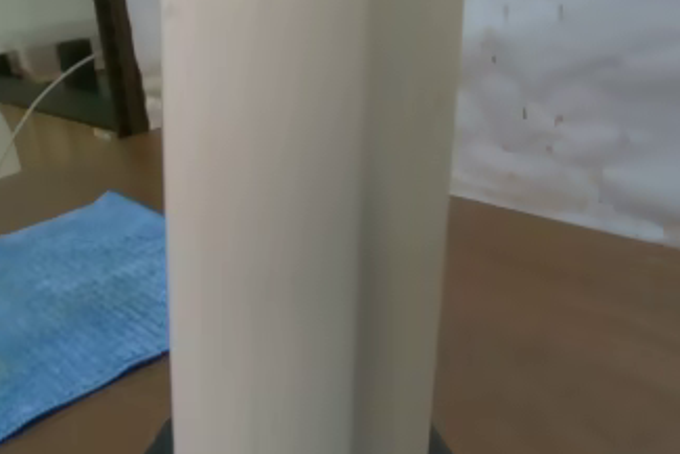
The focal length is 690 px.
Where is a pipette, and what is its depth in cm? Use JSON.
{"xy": [306, 210], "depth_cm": 5.4}
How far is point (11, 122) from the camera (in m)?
1.474
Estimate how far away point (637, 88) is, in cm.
45.8
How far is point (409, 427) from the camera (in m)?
0.063
